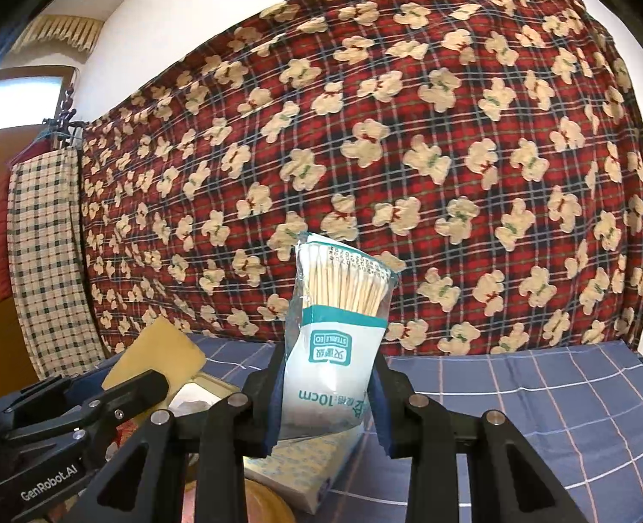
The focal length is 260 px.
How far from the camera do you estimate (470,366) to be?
1.168 feet

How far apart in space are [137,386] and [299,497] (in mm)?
158

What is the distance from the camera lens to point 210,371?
17.19 inches

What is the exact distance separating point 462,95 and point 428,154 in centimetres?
12.5

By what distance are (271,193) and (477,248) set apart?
352 mm

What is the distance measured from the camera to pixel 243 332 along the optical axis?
0.542 m

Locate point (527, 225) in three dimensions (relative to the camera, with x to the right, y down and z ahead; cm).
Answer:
(32.9, -6.5, 32.4)

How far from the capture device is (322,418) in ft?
0.287

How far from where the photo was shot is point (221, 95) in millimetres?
447

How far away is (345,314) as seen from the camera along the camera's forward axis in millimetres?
108

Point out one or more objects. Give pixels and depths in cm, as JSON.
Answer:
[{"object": "blue checked cloth", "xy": [536, 398], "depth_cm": 23.7}, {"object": "tissue pack", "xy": [296, 470], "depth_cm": 16.9}]

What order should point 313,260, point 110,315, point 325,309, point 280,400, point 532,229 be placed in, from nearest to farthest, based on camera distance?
1. point 280,400
2. point 325,309
3. point 313,260
4. point 532,229
5. point 110,315

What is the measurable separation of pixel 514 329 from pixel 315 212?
15.88 inches

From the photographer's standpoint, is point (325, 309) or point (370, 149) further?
point (370, 149)

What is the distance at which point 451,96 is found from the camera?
313 mm

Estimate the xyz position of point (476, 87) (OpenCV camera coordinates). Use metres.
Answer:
(0.246, -0.288, 0.299)

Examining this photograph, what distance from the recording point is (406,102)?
33.0 cm

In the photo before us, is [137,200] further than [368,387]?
Yes
